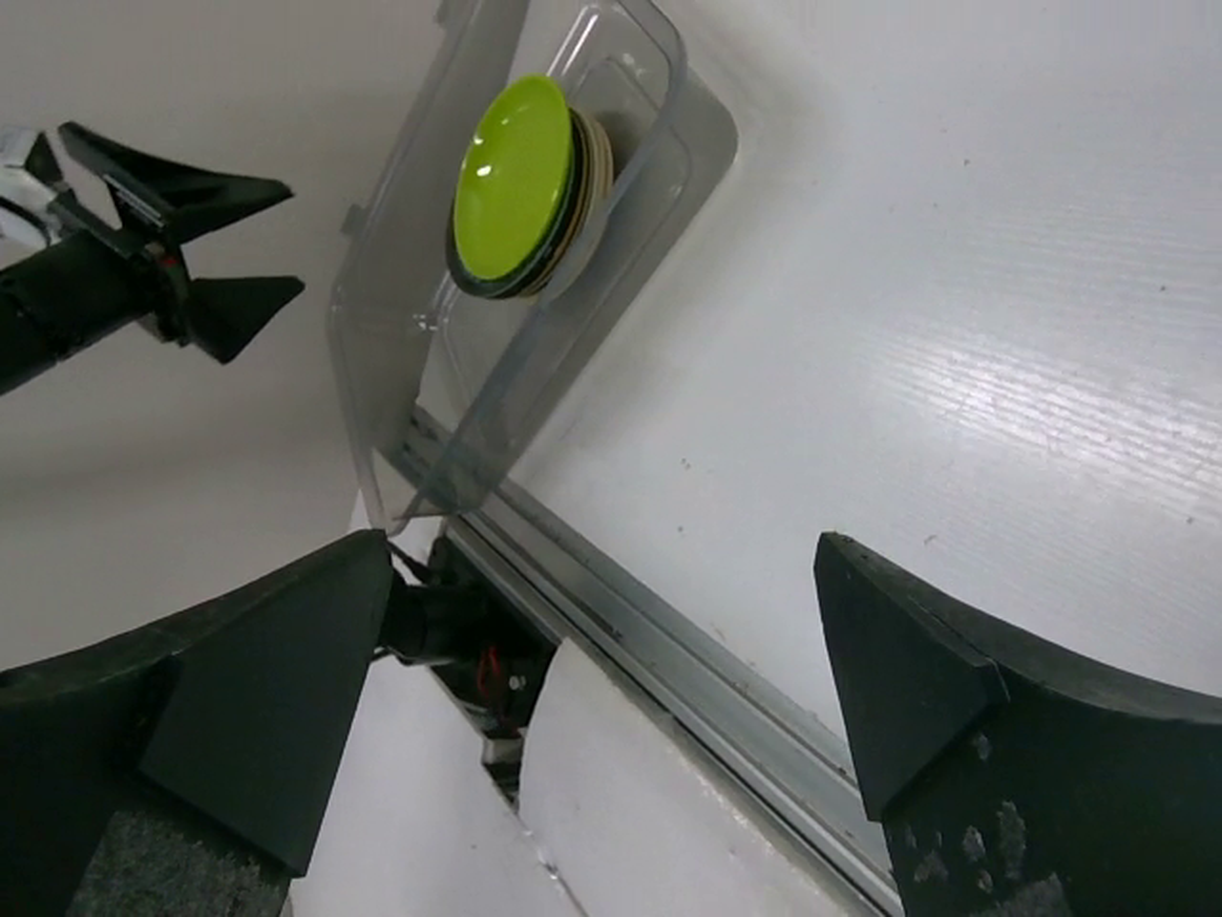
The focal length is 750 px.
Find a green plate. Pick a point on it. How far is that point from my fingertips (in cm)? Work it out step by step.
Where the fingertips would meet: pixel (598, 549), depth ~ 14.9 cm
Green plate: pixel (520, 153), depth ~ 54.9 cm
Ahead = object depth - fingertip depth = 54.9 - 14.9 = 40.0 cm
Right of the fingertips ~ -7.3 cm
Down from the fingertips ~ -23.9 cm
Distance = sqrt(ahead**2 + right**2 + down**2) = sqrt(40.0**2 + (-7.3)**2 + (-23.9)**2) = 47.2 cm
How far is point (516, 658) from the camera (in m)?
0.56
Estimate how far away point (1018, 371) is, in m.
0.32
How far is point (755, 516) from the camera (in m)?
0.42
